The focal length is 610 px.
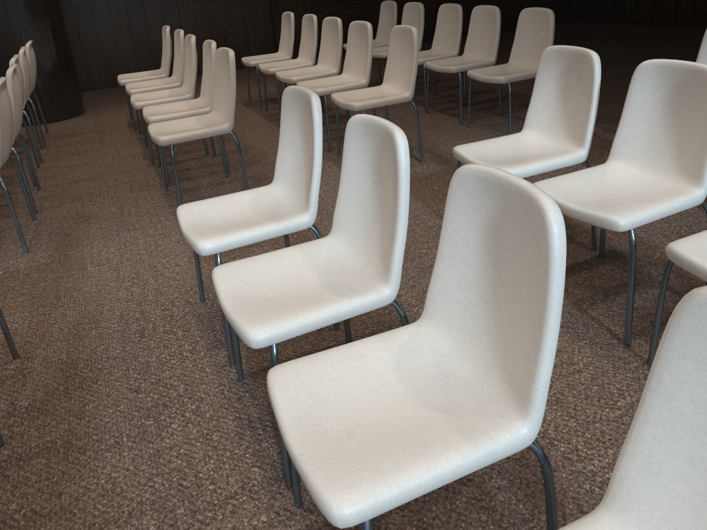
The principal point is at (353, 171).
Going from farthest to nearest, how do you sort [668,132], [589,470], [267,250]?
[267,250], [668,132], [589,470]

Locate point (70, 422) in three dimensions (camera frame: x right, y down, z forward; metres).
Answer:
(-0.92, 0.81, 1.96)

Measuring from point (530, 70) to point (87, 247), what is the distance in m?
3.27

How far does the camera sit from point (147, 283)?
281 centimetres

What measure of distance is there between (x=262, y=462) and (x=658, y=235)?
2.11m

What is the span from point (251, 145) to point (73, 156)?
1493 millimetres

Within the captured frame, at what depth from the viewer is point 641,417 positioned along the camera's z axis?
917 millimetres

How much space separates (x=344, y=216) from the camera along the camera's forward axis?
197cm

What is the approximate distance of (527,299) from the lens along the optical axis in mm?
1214

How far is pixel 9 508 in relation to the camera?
165cm

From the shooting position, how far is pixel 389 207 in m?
1.76

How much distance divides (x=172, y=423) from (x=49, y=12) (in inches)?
213

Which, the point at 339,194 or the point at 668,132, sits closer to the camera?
the point at 339,194

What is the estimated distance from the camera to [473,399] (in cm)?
126

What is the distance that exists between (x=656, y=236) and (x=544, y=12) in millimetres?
2206

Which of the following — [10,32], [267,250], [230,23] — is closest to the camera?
[267,250]

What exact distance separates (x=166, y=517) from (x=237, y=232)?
879mm

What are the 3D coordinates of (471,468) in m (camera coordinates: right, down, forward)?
(0.22, 0.54, 1.11)

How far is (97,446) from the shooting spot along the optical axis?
1852 mm

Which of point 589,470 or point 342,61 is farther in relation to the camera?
point 342,61

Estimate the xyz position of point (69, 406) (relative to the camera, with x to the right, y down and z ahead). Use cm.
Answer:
(-96, 79, 204)

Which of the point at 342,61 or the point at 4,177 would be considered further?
the point at 342,61

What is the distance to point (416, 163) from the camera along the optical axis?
4.13 m
